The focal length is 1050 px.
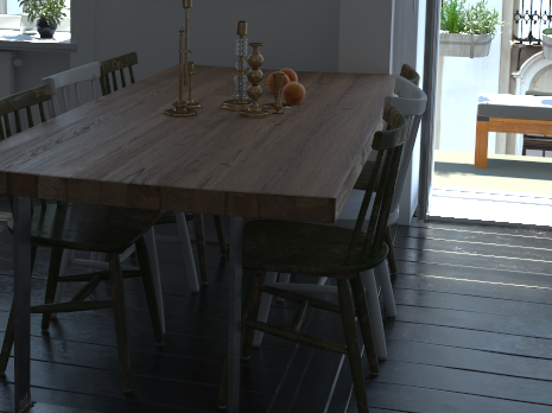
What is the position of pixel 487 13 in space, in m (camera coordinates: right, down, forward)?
(1.26, -1.15, 6.31)

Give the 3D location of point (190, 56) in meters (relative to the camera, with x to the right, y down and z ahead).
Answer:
(-0.41, -0.72, 4.96)

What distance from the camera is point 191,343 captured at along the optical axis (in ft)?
11.4

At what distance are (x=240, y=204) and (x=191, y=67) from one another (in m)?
1.21

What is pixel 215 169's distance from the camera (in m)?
2.76

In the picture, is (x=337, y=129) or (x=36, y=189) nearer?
(x=36, y=189)

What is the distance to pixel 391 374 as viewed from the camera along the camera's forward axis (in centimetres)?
334

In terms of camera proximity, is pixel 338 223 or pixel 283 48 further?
pixel 283 48

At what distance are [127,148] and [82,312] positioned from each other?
37.1 inches

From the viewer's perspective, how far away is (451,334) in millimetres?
3682

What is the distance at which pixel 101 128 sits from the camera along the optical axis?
323 cm

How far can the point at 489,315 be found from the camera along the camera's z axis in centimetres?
387

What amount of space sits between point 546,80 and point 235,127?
1012 centimetres

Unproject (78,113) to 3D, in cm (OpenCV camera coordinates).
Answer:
(-66, -31, 346)

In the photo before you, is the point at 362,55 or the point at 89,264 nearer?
the point at 89,264

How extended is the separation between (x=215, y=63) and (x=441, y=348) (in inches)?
77.3

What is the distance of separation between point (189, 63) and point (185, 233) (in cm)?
64

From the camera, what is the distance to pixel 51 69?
5.23 m

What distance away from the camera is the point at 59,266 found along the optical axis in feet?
11.2

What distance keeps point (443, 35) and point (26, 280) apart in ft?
13.0

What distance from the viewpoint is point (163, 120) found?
11.2ft

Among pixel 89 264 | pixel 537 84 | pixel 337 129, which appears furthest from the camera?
pixel 537 84

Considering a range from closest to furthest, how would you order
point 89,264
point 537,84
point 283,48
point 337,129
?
point 337,129 < point 89,264 < point 283,48 < point 537,84
